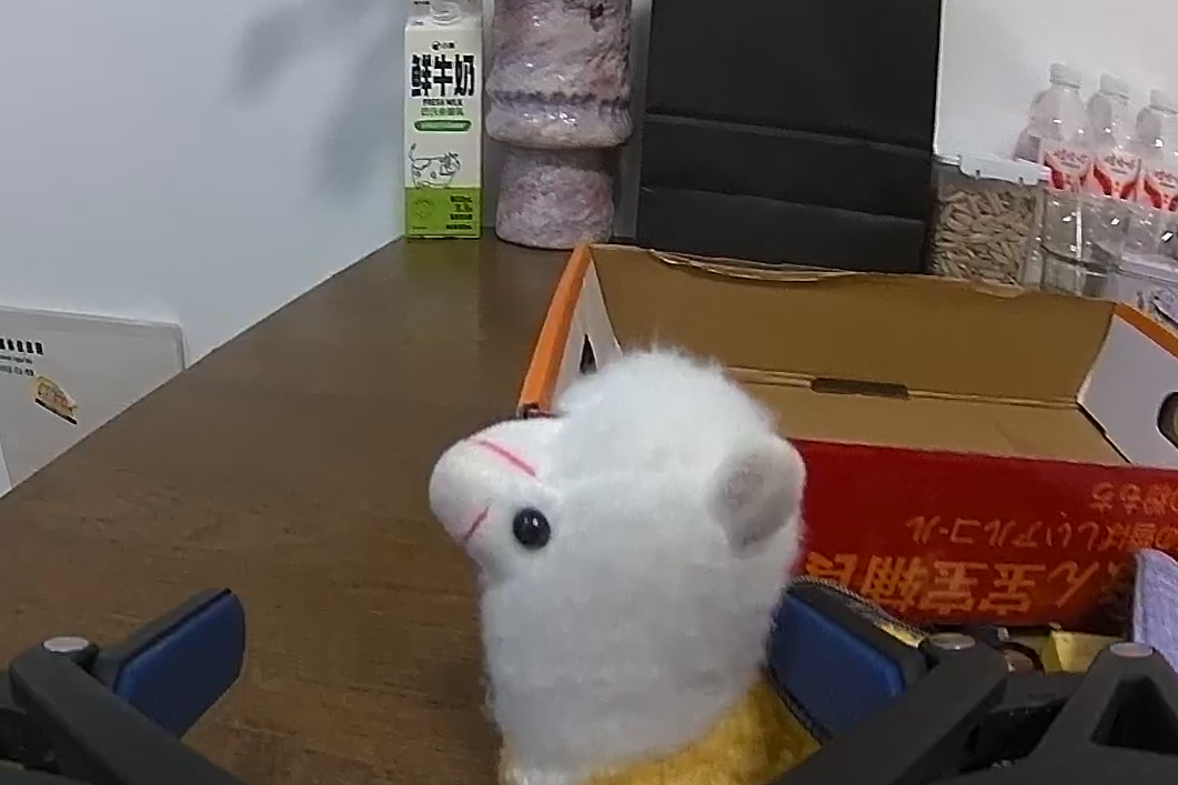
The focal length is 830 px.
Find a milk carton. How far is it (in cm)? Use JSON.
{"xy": [445, 29], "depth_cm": 70.9}
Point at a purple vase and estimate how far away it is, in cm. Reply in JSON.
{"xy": [562, 39], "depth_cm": 66.0}
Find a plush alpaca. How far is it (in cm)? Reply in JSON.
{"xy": [630, 530], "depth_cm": 12.6}
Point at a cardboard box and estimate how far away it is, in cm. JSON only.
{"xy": [988, 485], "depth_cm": 21.3}
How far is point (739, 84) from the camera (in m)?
0.65
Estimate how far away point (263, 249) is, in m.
0.94
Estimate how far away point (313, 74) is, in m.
0.85
